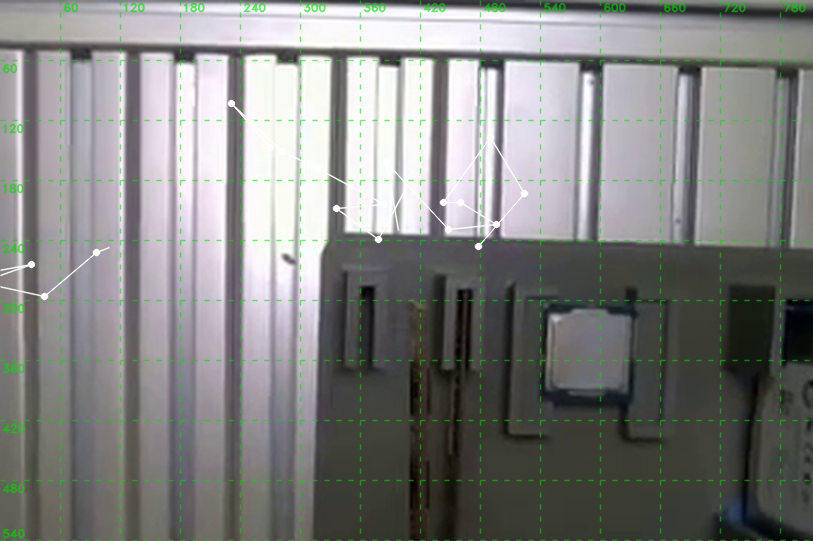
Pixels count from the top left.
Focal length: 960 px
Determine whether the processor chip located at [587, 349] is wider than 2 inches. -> No.
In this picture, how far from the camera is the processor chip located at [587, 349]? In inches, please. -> 14.2 inches.
